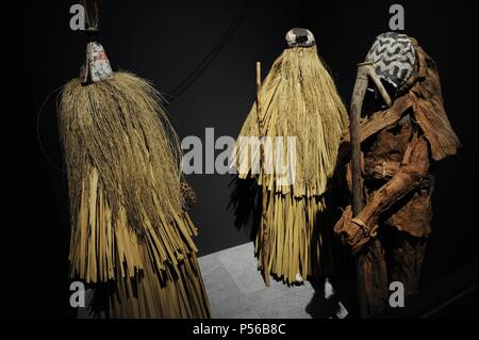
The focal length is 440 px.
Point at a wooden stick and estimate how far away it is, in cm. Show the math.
Pixel: (358, 165)
Edges: (358, 65), (362, 317)
Size in pixels = sqrt((362 - 358)**2 + (317 - 65)**2) = 252 px
Real size ~ 134.8 cm
Depth = focal length * real size / size in pixels = 440 * 134.8 / 252 = 235.4 cm
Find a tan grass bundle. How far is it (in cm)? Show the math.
Pixel: (312, 165)
Edges: (293, 280), (299, 29)
Size in pixels = sqrt((299 - 293)**2 + (280 - 29)**2) = 251 px
Real size ~ 186.0 cm
Depth = focal length * real size / size in pixels = 440 * 186.0 / 251 = 326.1 cm
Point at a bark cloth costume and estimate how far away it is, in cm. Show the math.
Pixel: (396, 170)
Edges: (377, 312), (411, 37)
Size in pixels = sqrt((411 - 377)**2 + (312 - 37)**2) = 277 px
Real size ~ 154.2 cm
Depth = focal length * real size / size in pixels = 440 * 154.2 / 277 = 244.9 cm
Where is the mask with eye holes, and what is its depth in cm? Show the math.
Pixel: (393, 60)
Edges: (390, 32), (396, 93)
Size in pixels = sqrt((396 - 390)**2 + (93 - 32)**2) = 61 px
Real size ~ 32.5 cm
Depth = focal length * real size / size in pixels = 440 * 32.5 / 61 = 234.4 cm
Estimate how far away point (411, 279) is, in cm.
256.0
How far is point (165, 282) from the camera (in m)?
2.855
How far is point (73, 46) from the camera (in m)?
2.876
